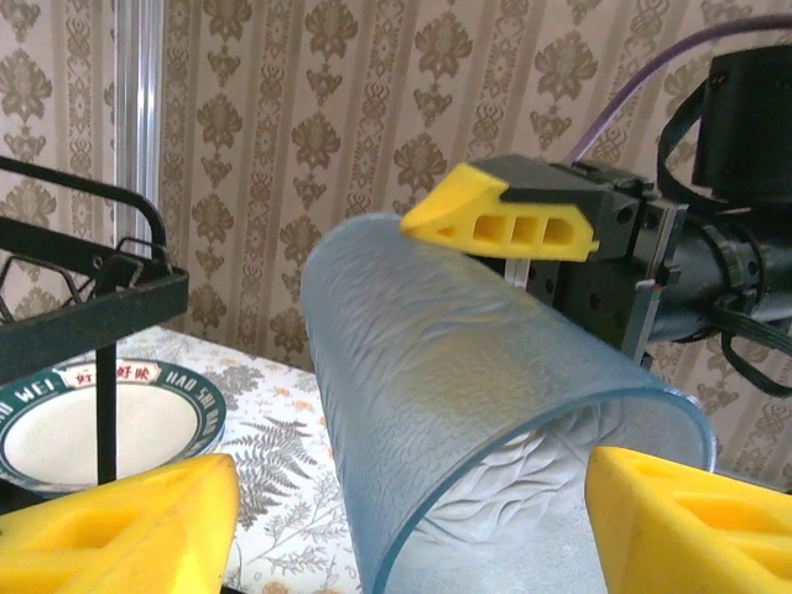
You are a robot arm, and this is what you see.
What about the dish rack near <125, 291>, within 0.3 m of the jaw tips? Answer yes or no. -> yes
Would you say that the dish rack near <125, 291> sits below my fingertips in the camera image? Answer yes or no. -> no
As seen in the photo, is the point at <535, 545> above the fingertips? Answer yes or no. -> no
